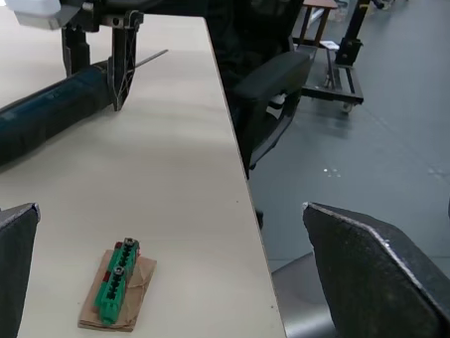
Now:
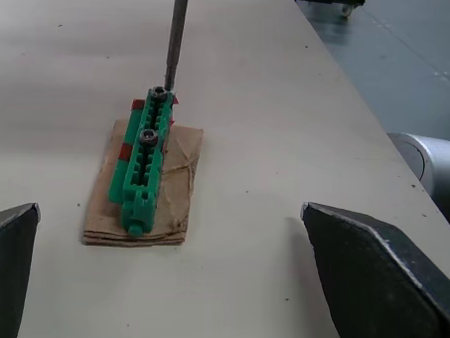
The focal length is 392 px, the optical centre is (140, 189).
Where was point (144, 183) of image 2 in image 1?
[113, 298]
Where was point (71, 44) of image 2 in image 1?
[85, 190]
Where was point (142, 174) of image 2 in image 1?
[112, 292]
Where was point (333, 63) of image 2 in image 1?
[252, 214]
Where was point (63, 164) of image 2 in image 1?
[72, 277]
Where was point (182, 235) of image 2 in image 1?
[132, 326]
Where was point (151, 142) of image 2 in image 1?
[120, 274]
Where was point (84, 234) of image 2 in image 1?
[79, 322]
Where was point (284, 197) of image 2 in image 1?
[195, 308]
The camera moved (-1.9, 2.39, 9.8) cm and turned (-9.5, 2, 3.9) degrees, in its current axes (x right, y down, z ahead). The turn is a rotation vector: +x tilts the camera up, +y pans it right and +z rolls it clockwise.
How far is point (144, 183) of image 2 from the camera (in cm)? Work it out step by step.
Same point in image 1: (113, 298)
Lens distortion: small
With the camera's turn undone = (113, 298) rotated by (9.5, -2, -3.9) degrees = (105, 233)
Parallax in y = 233 - 183 = 50 px
Pixels from centre = 233 - 189 = 44 px
Depth = (focal length × move down - pixels from centre × move ahead) / parallax = (392 × 2.39 - 44 × 9.8) / 50 = (936.88 - 431.2) / 50 = 505.68 / 50 = 10.1 cm
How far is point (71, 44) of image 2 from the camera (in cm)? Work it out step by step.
Same point in image 1: (85, 190)
Lens distortion: small
With the camera's turn undone = (85, 190) rotated by (9.5, -2, -3.9) degrees = (68, 129)
Parallax in y = 129 - 44 = 85 px
Pixels from centre = 129 - 189 = -60 px
Depth = (focal length × move down - pixels from centre × move ahead) / parallax = (392 × 2.39 - (-60) × 9.8) / 85 = (936.88 - (-588)) / 85 = 1524.88 / 85 = 17.9 cm
